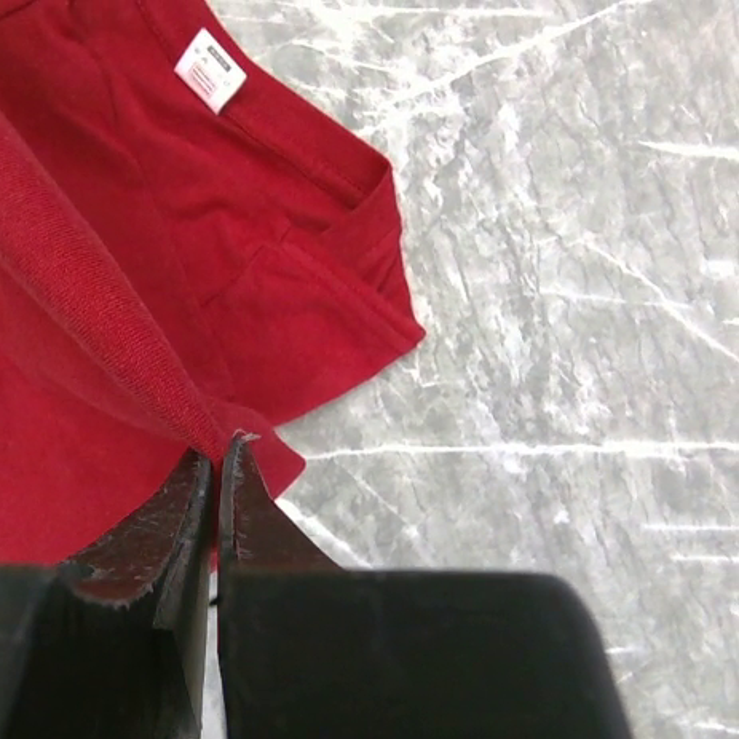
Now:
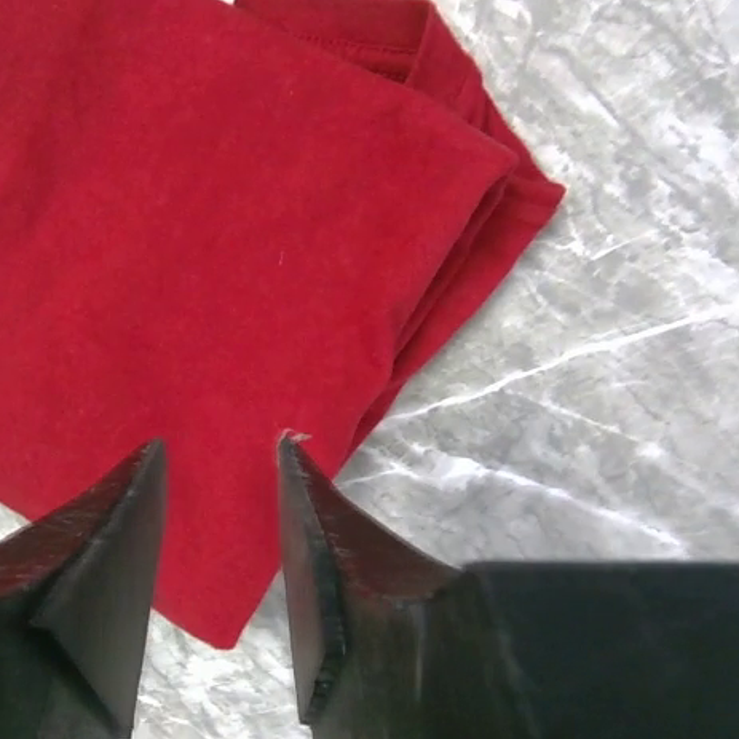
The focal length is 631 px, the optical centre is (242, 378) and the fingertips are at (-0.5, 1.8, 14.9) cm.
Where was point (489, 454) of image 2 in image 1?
[306, 503]
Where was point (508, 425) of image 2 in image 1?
[327, 486]
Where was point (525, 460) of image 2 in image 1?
[330, 515]
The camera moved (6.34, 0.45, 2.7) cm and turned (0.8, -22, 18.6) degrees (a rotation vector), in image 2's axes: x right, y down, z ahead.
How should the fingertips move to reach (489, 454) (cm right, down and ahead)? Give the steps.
Same point in image 1: (306, 503)
Lens distortion: small
Corrected for the turn = (306, 503) rotated by (-0.8, 22, -18.6) degrees = (617, 456)
Disparity in x = 617 - 489 = 128 px
Pixels from centre = 617 - 242 = 375 px
Depth = (focal length * move right - pixels from centre * move ahead) / disparity = (631 * 6.34 - 375 * 2.7) / 128 = (4000.54 - 1012.5) / 128 = 2988.04 / 128 = 23.3 cm
Right of the camera = (x - centre x) * depth / focal length = (489 - 242) * 23.3 / 631 = 9.1 cm
Down from the camera = (y - centre y) * depth / focal length = (454 - 378) * 23.3 / 631 = 2.8 cm
From the fingertips = (right, down, depth) - fingertips = (9.1, 2.8, 23.3) - (-0.5, 1.8, 14.9) = (9.6, 1.0, 8.4) cm
Between the fingers? no
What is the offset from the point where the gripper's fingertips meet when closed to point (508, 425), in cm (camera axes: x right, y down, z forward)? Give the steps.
Same point in image 1: (327, 486)
Lens distortion: small
Corrected for the turn = (327, 486) rotated by (-0.8, 22, -18.6) degrees = (636, 431)
Disparity in x = 636 - 508 = 128 px
Pixels from centre = 636 - 242 = 394 px
Depth = (focal length * move right - pixels from centre * move ahead) / disparity = (631 * 6.34 - 394 * 2.7) / 128 = (4000.54 - 1063.8) / 128 = 2936.74 / 128 = 22.9 cm
Right of the camera = (x - centre x) * depth / focal length = (508 - 242) * 22.9 / 631 = 9.7 cm
Down from the camera = (y - centre y) * depth / focal length = (425 - 378) * 22.9 / 631 = 1.7 cm
From the fingertips = (right, down, depth) - fingertips = (9.7, 1.7, 22.9) - (-0.5, 1.8, 14.9) = (10.2, -0.1, 8.0) cm
Between the fingers? no
